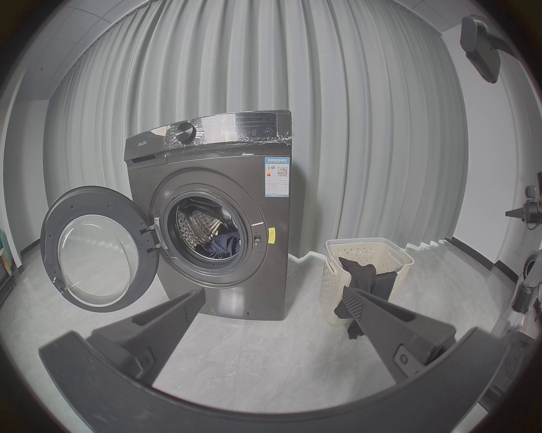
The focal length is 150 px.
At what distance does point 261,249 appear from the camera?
0.47 meters

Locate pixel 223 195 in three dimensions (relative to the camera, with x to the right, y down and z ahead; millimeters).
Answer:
(-143, -61, 426)

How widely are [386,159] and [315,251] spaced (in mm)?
908

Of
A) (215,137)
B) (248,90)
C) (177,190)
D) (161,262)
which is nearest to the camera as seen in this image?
(215,137)

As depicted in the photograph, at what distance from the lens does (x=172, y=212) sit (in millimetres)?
466

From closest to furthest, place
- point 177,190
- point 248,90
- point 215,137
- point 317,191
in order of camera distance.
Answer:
point 215,137, point 177,190, point 248,90, point 317,191

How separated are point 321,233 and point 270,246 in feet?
2.42

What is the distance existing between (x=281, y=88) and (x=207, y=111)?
0.47 m

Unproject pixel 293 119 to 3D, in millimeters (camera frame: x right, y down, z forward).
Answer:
(142, -618, 831)

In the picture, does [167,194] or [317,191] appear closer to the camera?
[167,194]

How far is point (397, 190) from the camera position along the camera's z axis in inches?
36.75

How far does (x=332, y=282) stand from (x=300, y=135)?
0.84m

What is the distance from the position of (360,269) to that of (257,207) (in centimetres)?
39.9

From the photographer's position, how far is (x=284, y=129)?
34.4 centimetres

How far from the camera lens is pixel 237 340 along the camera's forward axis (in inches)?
20.38

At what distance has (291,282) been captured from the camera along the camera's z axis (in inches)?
34.74

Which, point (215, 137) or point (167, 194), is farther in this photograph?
point (167, 194)

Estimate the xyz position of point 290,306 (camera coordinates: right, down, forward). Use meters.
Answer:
(0.102, 0.489, 0.700)

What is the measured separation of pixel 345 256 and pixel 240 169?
66.3 cm

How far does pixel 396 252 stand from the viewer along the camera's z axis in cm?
57.4

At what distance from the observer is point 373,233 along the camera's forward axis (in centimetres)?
103.6

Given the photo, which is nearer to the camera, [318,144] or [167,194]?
[167,194]

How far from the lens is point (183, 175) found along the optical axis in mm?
407
